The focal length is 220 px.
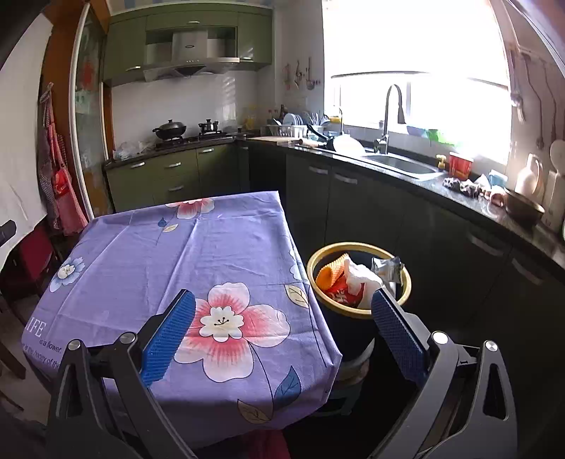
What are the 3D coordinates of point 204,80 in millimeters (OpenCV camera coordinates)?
(-836, -1698, 1869)

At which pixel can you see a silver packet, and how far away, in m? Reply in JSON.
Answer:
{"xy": [387, 268], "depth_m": 0.424}

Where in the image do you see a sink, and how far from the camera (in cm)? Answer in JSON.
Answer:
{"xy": [403, 164], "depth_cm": 97.9}

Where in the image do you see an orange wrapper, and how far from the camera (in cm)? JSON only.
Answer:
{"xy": [330, 274], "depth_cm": 41.0}

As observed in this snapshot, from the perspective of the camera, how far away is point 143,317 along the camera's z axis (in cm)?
27.0

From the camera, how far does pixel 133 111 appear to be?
1.632 meters

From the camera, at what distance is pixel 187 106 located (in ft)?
6.282

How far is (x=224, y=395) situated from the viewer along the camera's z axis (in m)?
0.184

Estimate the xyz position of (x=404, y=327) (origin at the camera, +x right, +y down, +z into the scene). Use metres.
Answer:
(0.053, 0.041, 0.076)

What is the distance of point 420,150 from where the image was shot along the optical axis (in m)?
1.006

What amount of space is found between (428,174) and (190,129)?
2250mm

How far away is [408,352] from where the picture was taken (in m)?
0.069

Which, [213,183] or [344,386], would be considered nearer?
[344,386]

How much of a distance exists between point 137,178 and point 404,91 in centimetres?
217.9

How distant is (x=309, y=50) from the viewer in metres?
1.422

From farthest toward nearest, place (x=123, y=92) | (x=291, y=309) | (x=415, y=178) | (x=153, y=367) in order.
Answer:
1. (x=123, y=92)
2. (x=415, y=178)
3. (x=291, y=309)
4. (x=153, y=367)

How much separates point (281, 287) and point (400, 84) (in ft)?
4.841

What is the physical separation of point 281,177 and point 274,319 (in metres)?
1.172

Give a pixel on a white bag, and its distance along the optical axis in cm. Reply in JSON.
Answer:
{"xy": [364, 279], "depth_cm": 39.3}

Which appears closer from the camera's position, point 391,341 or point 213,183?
point 391,341

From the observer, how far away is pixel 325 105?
154.3cm
